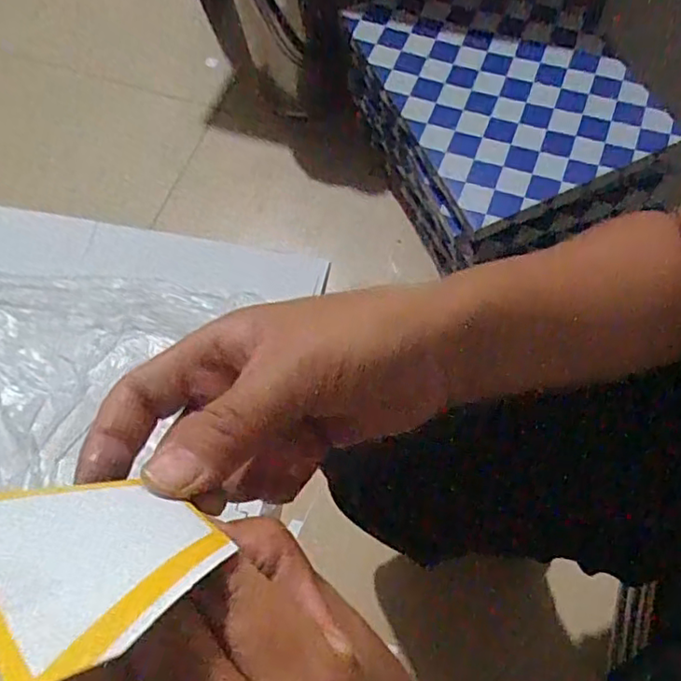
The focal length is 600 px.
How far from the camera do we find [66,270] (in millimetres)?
960

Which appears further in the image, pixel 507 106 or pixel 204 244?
pixel 204 244

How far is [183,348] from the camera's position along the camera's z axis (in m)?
0.246

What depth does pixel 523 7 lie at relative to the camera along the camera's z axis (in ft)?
2.825

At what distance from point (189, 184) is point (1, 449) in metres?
0.480

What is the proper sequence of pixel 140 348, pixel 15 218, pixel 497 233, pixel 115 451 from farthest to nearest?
1. pixel 15 218
2. pixel 140 348
3. pixel 497 233
4. pixel 115 451

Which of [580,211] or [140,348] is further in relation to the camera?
[140,348]

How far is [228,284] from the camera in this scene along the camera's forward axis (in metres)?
0.929

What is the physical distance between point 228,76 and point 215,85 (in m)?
0.049

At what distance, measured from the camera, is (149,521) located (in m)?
0.184

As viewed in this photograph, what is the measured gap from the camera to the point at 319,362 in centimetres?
21.3

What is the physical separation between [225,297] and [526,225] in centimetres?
44.6

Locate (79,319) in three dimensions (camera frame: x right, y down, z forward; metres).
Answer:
(-0.358, -0.025, 0.932)

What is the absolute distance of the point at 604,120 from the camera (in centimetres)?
73.1

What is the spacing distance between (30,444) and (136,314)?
0.216m

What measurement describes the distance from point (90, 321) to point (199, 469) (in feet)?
2.593

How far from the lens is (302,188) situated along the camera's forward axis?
1023 mm

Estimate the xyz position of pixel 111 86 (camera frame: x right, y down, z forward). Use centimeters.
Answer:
(-39.0, -44.5, 119.1)

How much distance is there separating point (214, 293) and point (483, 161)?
1.410 ft

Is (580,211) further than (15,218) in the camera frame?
No

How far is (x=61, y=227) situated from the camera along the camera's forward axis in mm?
1008

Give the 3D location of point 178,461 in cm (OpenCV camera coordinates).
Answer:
(-5.0, 3.9, 20.0)

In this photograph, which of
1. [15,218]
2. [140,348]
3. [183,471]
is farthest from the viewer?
[15,218]
